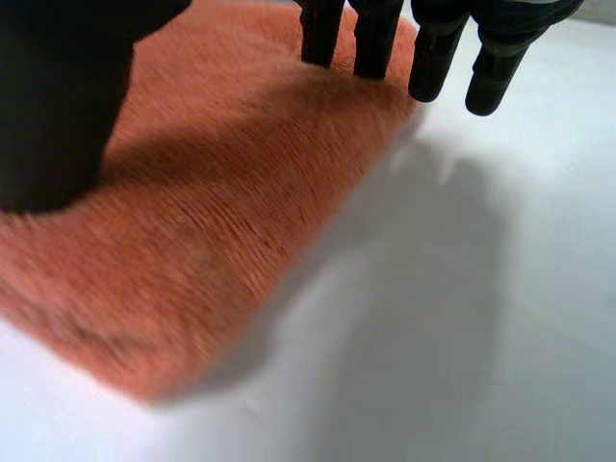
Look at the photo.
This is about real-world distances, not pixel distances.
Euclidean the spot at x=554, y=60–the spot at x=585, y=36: 5 in
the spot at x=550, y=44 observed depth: 14 in
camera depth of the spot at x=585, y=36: 16 in
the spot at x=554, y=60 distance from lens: 12 in
